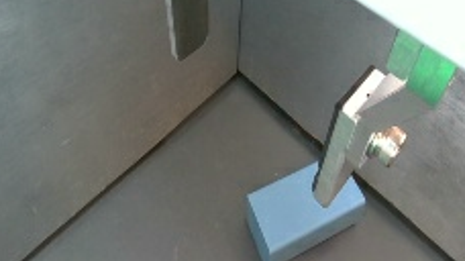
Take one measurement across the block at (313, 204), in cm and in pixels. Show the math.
Real size: about 10.3 cm
Edge pixels: (253, 235), (355, 184)
Size in pixels = sqrt((355 - 253)^2 + (235 - 184)^2) = 114 px
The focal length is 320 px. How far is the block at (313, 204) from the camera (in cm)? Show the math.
Depth = focal length * real size / size in pixels = 320 * 10.3 / 114 = 28.9 cm
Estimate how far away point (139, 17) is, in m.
0.338
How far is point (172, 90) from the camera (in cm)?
36.1
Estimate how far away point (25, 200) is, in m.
0.294
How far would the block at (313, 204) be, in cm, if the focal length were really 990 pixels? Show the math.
Depth = focal length * real size / size in pixels = 990 * 10.3 / 114 = 89.4 cm
